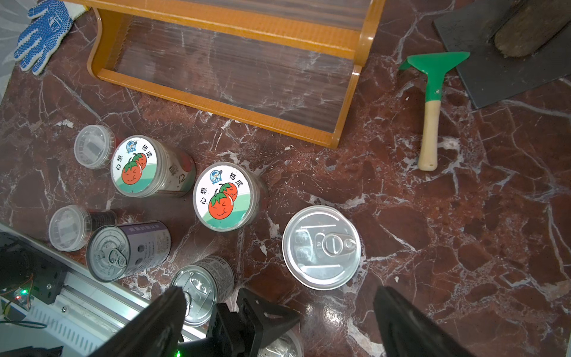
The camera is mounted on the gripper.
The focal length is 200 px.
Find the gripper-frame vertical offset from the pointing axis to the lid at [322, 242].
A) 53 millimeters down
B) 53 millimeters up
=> A) 53 millimeters down
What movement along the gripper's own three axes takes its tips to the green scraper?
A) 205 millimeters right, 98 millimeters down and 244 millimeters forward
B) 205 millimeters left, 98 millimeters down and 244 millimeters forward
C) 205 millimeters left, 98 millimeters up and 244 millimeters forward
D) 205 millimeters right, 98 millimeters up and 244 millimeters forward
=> D) 205 millimeters right, 98 millimeters up and 244 millimeters forward
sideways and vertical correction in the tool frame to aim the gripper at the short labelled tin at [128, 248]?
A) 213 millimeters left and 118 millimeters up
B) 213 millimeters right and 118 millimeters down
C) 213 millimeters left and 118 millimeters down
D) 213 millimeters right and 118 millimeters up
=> C) 213 millimeters left and 118 millimeters down
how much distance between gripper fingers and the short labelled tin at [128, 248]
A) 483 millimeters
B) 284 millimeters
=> B) 284 millimeters
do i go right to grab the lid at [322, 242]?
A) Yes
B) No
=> A) Yes
